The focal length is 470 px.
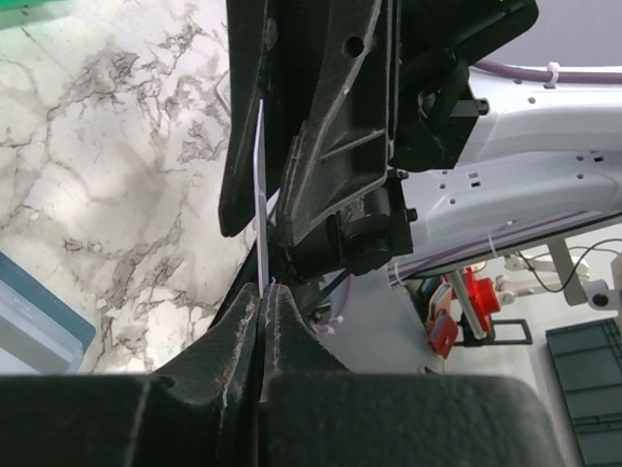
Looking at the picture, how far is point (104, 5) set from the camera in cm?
38.6

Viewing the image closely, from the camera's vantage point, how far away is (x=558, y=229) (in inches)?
25.17

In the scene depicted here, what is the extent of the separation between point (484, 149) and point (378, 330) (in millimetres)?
423

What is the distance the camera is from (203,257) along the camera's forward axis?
401 millimetres

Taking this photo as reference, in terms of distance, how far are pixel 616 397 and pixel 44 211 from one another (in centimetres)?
292.7

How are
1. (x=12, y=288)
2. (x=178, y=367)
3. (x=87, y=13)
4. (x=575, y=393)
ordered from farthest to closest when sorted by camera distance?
(x=575, y=393)
(x=87, y=13)
(x=12, y=288)
(x=178, y=367)

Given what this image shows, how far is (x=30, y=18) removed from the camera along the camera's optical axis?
1.022 feet

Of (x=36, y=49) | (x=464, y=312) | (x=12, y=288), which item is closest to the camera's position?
(x=12, y=288)

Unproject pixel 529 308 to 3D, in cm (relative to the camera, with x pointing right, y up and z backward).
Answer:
(136.6, -47.3, -297.1)

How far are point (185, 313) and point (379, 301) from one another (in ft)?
1.500

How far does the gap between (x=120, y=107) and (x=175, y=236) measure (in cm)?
11.2

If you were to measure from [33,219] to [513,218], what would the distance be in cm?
39.1

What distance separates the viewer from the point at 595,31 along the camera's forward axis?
60.9 cm

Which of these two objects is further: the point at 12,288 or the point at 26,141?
the point at 26,141

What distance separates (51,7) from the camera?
33.1 centimetres

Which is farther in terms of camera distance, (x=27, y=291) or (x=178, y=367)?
(x=27, y=291)

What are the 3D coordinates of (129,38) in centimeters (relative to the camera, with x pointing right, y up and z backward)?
(-16.0, 17.2, -40.2)

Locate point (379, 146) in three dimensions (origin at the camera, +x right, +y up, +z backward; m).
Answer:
(0.031, 0.040, -0.217)

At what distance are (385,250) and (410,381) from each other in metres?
0.418

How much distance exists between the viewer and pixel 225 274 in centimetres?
42.3

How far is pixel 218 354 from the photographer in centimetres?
8.7

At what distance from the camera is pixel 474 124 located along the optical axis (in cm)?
32.4

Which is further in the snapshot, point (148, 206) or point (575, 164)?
point (575, 164)
